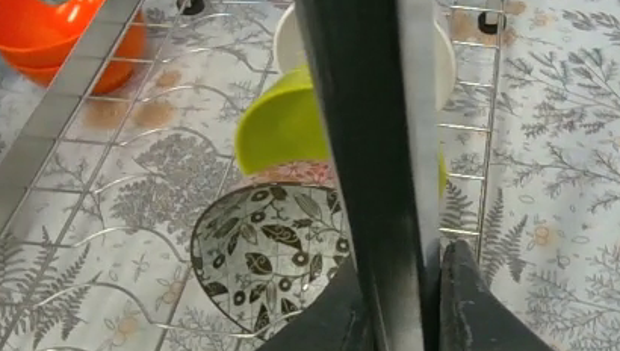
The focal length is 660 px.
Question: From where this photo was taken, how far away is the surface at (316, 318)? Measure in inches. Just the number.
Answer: 3.8

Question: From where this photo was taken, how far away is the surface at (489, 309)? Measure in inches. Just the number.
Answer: 3.8

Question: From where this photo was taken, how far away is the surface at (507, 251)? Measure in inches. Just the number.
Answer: 15.7

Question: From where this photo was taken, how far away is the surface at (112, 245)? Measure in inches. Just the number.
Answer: 18.6

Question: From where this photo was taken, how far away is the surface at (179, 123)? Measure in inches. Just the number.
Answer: 21.0

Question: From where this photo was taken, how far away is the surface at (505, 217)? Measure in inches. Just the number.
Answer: 16.3

